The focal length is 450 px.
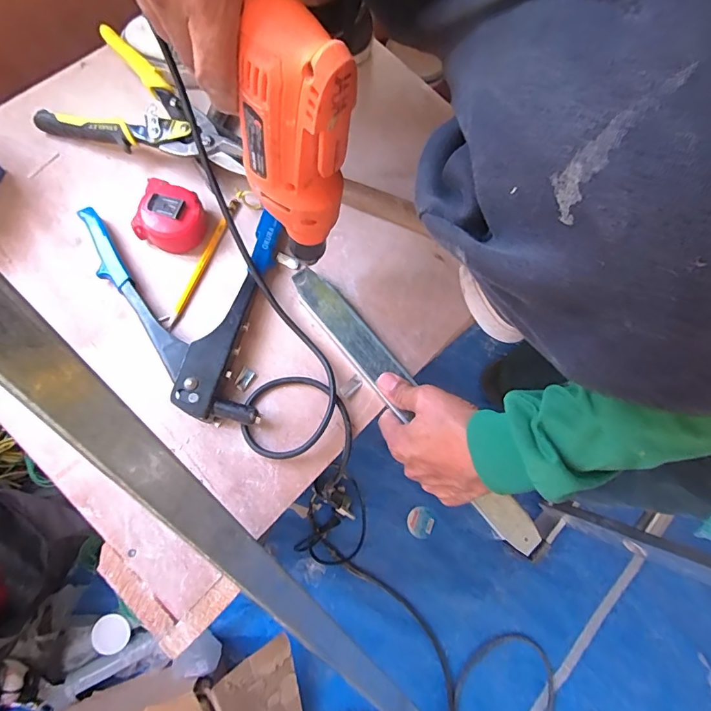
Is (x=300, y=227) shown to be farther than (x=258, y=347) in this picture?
No

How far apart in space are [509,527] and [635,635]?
88.6cm

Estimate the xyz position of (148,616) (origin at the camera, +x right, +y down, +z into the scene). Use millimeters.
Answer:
(-179, 226, 386)

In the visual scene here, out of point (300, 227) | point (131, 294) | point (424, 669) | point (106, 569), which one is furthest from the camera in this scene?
point (424, 669)

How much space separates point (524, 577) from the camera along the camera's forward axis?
1007mm

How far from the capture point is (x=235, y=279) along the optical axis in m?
0.48

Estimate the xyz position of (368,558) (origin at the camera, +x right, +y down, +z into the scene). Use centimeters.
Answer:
(2.8, 44.6, 97.9)

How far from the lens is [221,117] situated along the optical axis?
1.688 feet

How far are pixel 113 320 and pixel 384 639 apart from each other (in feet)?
2.72

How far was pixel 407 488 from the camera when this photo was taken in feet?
3.39

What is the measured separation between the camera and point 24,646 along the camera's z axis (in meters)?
0.79

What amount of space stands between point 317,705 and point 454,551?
410mm

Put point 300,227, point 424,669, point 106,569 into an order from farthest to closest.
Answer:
point 424,669, point 106,569, point 300,227

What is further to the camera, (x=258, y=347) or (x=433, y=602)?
(x=433, y=602)

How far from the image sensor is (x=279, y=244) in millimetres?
489

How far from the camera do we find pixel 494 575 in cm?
100.7

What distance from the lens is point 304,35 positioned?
0.768 ft

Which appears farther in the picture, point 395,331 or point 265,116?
point 395,331

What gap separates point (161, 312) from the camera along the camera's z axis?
0.46 metres

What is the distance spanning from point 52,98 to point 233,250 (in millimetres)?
272

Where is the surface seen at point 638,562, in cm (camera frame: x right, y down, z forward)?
(66.0, 48.1, 103.9)

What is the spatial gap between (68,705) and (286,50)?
1066mm

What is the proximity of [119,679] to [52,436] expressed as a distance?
68.3cm
